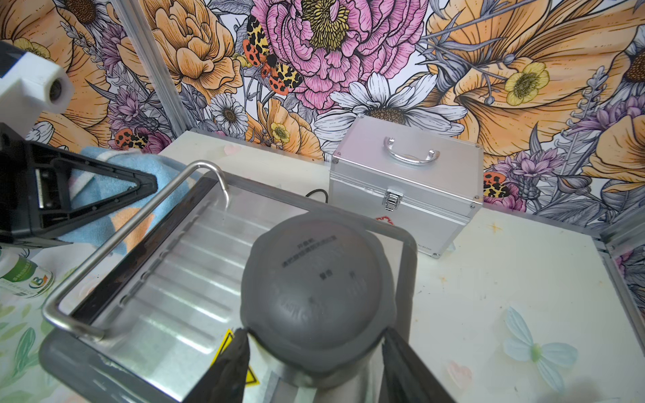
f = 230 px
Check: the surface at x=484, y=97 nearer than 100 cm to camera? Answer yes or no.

yes

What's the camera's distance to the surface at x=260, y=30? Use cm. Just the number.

49.0

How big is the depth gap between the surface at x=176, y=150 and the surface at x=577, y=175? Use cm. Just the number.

18.7

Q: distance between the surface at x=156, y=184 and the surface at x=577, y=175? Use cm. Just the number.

74.9

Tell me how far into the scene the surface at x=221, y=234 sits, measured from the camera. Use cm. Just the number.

17.9

